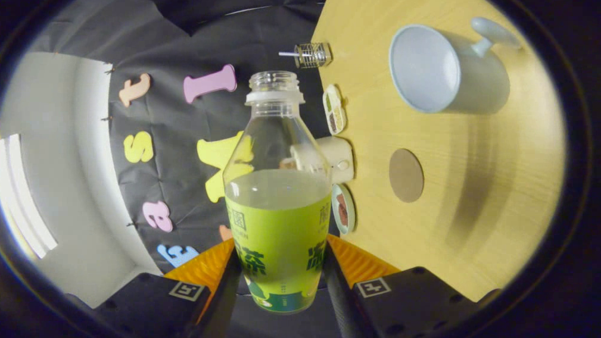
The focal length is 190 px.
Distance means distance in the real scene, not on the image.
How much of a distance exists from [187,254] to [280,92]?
4.241ft

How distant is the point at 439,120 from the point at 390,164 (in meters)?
0.193

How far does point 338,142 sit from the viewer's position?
0.529 metres

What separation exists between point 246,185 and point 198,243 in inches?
44.81

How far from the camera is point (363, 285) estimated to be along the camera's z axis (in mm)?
69

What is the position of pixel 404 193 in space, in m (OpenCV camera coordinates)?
(0.201, 0.057, 0.327)

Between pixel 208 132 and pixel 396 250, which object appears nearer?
pixel 396 250

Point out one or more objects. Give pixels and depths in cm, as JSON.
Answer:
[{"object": "bottle", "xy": [277, 195], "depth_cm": 8.6}]

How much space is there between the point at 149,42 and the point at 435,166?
139.5 centimetres

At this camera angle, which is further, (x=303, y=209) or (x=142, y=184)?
(x=142, y=184)

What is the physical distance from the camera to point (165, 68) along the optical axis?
715 millimetres

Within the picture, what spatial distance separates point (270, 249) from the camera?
92mm

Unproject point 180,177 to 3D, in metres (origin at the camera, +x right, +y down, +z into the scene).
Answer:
(-0.626, 0.062, 0.871)

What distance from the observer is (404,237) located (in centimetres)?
31.9

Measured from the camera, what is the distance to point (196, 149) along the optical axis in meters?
0.844

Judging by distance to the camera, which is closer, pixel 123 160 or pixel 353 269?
pixel 353 269

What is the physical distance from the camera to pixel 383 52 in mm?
263

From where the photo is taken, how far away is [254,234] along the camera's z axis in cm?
9.1
